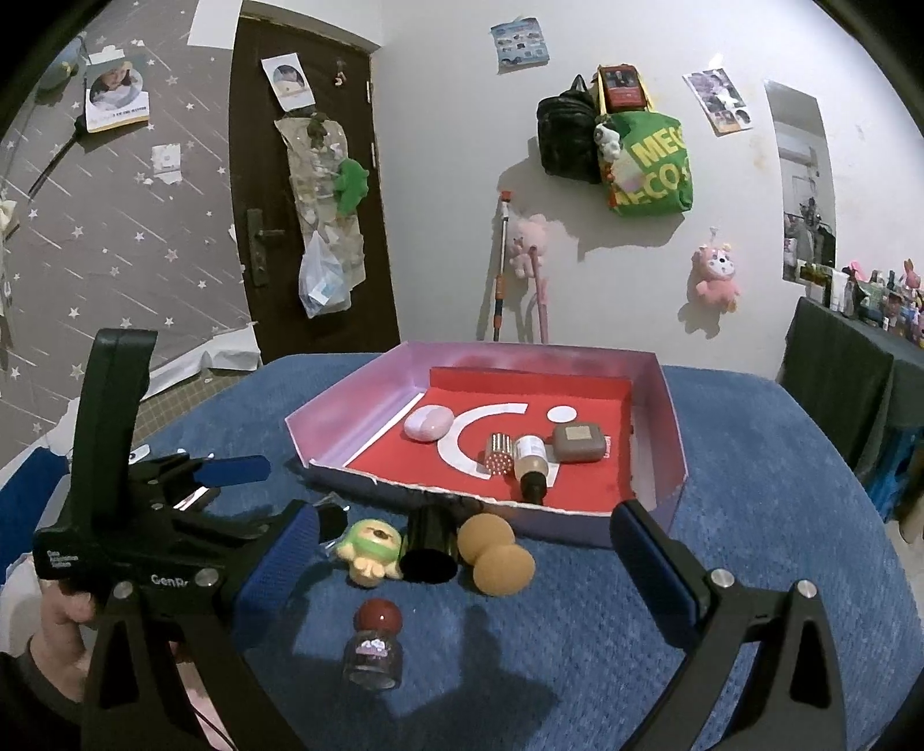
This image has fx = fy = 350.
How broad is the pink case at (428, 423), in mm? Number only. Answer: 50
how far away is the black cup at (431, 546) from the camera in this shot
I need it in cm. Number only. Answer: 19.5
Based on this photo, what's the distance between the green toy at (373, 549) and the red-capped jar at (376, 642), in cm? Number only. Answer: 6.4
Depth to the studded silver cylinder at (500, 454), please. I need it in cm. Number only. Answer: 29.7
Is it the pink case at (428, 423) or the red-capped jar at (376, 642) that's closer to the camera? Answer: red-capped jar
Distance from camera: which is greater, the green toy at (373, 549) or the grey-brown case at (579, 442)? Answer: grey-brown case
